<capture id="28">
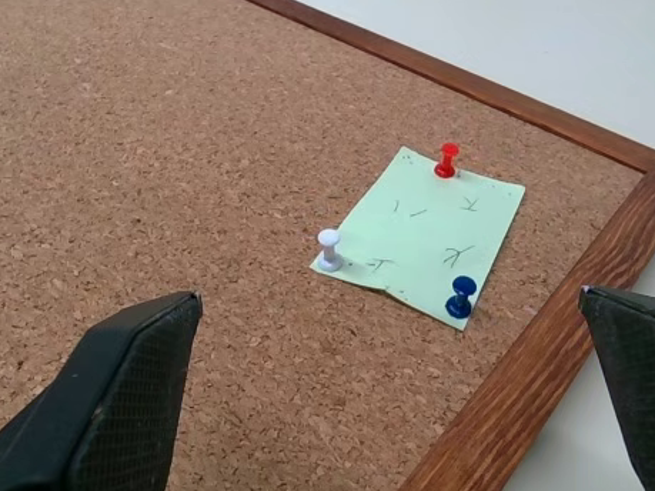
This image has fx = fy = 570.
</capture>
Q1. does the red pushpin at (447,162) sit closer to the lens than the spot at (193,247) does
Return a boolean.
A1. False

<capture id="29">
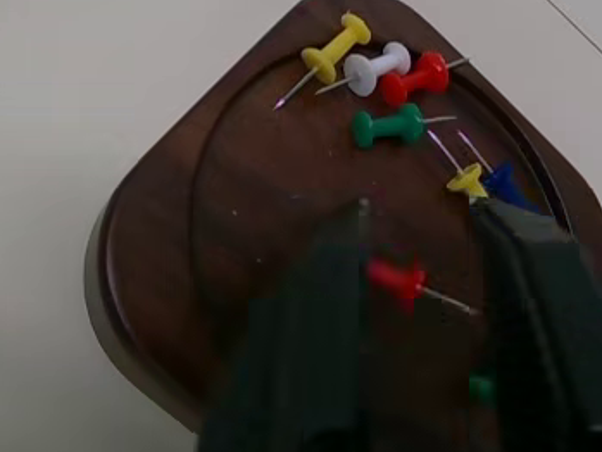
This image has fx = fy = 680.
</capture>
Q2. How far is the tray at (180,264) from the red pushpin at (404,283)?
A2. 4.8 centimetres

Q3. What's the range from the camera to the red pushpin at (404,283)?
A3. 14.3 centimetres

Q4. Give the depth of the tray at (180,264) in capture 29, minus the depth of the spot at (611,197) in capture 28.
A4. -9.5 centimetres

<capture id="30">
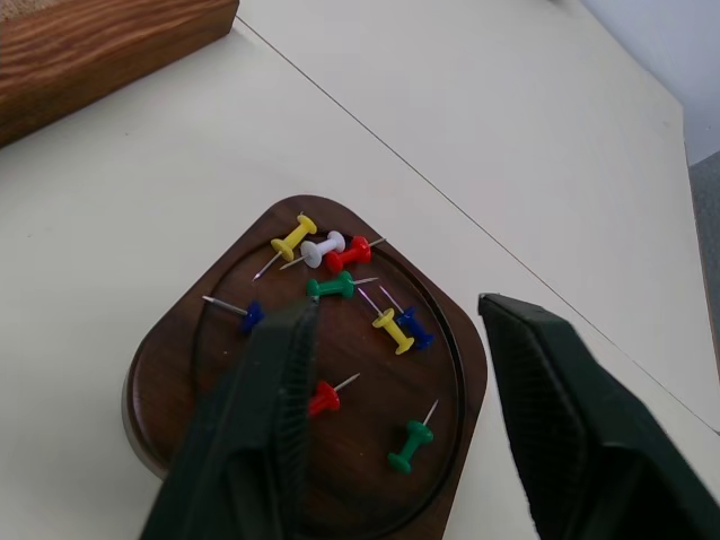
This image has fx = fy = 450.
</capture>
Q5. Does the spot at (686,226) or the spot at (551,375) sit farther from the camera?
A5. The spot at (686,226)

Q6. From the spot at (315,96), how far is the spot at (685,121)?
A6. 65.1 centimetres

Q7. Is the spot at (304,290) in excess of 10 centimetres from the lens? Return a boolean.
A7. True

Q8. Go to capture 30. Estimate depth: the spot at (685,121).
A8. 64.6 centimetres

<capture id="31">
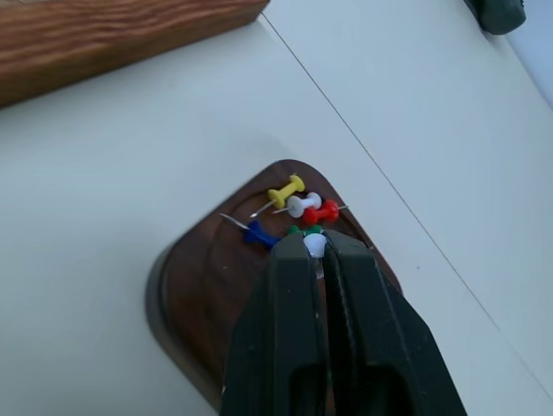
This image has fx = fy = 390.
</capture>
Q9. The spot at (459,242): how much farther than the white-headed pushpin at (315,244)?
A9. 17.6 centimetres

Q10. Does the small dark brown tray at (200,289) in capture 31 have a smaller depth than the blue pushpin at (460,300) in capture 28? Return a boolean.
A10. True

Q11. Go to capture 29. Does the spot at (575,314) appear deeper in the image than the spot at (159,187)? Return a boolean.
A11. False

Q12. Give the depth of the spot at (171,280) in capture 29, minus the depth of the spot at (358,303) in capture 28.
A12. -4.9 centimetres

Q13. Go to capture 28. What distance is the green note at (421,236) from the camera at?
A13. 19.0 centimetres

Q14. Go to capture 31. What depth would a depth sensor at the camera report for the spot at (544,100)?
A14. 55.7 centimetres

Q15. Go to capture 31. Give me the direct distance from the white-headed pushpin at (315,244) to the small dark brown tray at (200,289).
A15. 5.1 centimetres

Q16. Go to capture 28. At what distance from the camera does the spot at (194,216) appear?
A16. 19.1 centimetres

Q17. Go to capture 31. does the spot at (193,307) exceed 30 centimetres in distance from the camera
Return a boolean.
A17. False

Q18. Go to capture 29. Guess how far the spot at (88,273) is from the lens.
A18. 12.1 centimetres

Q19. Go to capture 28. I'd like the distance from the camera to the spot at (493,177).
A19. 22.0 centimetres

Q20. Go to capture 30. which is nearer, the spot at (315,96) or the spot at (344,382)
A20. The spot at (344,382)

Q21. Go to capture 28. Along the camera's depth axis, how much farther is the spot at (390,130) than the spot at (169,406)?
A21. 15.1 centimetres

